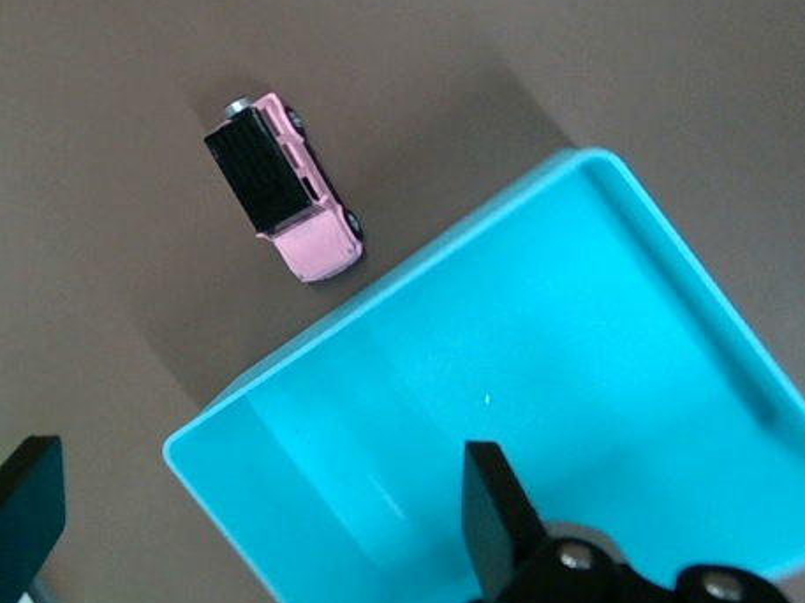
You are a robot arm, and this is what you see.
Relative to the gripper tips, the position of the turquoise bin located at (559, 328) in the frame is higher.
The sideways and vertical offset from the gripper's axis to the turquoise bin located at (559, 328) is 17.5 cm right and 5.3 cm down.
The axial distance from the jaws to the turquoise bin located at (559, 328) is 27.8 cm.
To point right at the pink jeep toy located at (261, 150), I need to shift 1.9 cm left and 6.4 cm up.
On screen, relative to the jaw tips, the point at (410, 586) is lower.
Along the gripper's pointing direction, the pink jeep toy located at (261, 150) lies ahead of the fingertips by 26.6 cm.
